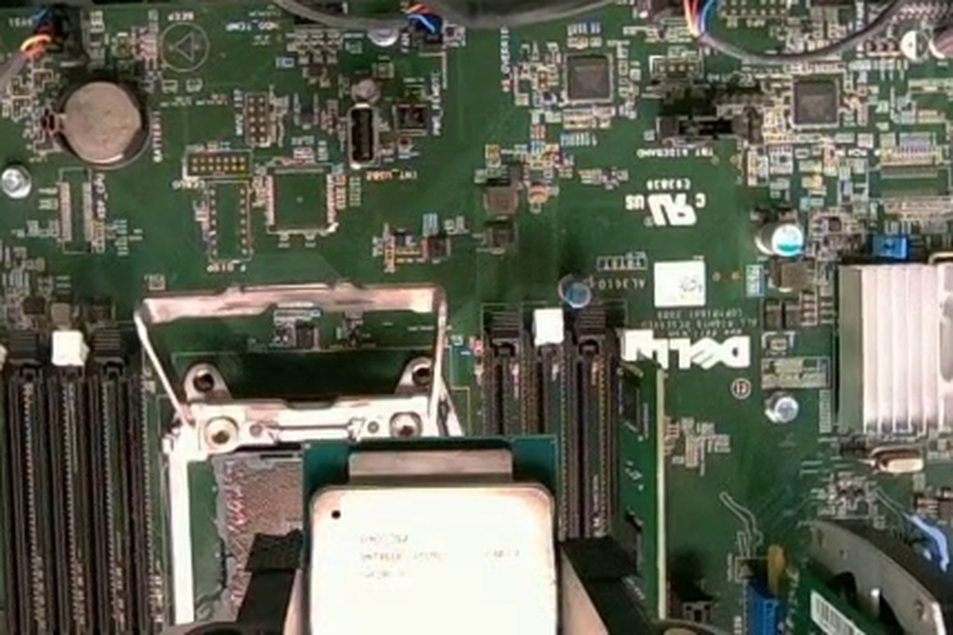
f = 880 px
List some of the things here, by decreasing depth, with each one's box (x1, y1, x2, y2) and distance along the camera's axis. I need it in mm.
- black RAM slot: [483, 314, 525, 434]; 224 mm
- black RAM slot: [525, 341, 583, 539]; 223 mm
- black RAM slot: [566, 307, 619, 537]; 223 mm

